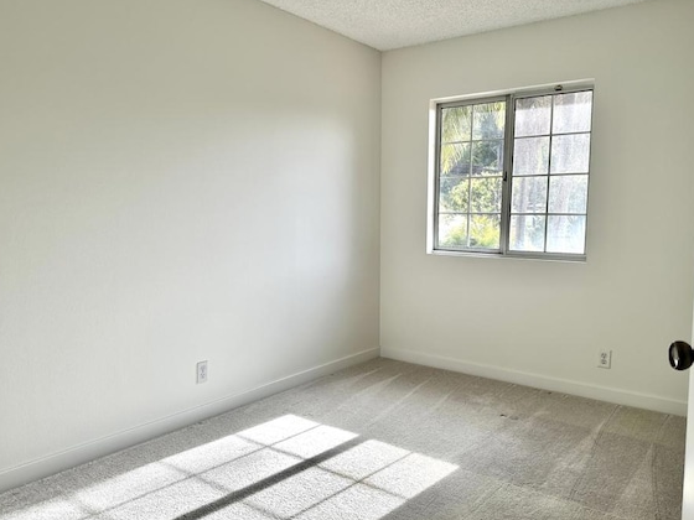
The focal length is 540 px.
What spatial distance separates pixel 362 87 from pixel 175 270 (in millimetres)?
2143

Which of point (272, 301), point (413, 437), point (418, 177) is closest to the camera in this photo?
point (413, 437)

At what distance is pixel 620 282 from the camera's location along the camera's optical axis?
3.44 meters

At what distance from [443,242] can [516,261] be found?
0.66m

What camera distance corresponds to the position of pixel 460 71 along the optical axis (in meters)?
3.99

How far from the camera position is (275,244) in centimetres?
362

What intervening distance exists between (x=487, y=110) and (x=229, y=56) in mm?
1886

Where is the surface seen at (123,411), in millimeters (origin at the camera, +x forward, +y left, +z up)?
(2834, 1153, -784)

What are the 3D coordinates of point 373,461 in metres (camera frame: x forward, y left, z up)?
(2.71, -0.13, -1.01)

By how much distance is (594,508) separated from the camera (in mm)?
2264

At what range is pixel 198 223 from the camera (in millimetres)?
3129

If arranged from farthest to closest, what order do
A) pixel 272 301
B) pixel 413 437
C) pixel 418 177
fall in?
pixel 418 177, pixel 272 301, pixel 413 437

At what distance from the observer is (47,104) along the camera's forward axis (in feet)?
8.07

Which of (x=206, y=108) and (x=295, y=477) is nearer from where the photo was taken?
(x=295, y=477)

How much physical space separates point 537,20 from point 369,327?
2.58 metres

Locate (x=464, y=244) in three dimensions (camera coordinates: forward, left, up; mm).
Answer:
(4191, -909, 120)

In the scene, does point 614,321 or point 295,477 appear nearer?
point 295,477

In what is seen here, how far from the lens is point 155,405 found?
2.99 meters

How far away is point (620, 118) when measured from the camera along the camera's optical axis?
3365 mm

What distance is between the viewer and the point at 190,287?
3.12 metres

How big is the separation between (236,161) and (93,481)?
186 centimetres

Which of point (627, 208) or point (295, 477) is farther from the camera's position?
point (627, 208)

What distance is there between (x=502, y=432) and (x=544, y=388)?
2.94 ft
